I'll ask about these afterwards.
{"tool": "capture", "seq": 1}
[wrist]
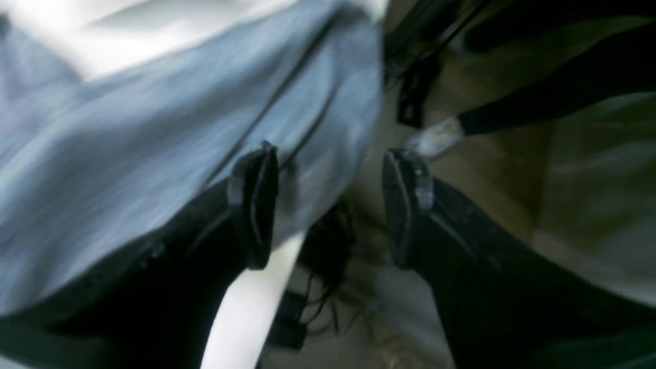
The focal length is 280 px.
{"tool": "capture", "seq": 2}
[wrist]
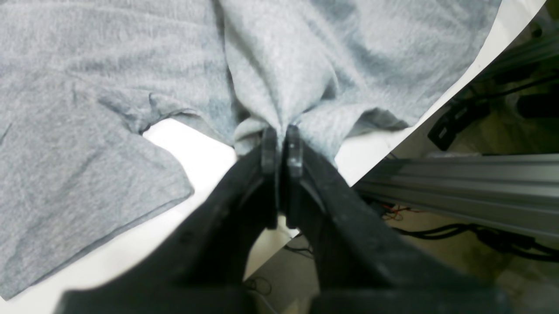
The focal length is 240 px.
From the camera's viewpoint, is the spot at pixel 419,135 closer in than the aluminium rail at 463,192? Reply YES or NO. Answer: NO
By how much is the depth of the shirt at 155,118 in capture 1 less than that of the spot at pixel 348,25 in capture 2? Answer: 2.3 in
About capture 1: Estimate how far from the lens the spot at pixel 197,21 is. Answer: About 7.3 in
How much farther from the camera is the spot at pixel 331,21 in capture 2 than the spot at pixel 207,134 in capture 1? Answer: 1.8 in
